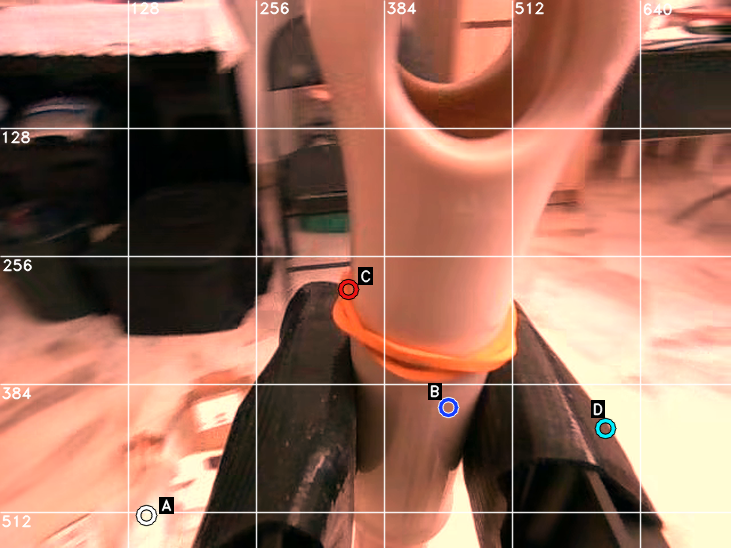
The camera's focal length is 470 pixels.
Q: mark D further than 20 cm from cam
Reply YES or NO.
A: NO
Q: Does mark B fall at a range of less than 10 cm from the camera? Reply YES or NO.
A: YES
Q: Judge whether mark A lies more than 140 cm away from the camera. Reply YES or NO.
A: NO
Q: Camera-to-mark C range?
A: approximately 6.2 cm
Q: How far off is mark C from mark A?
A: approximately 97.5 cm
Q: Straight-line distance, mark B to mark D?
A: approximately 2.2 cm
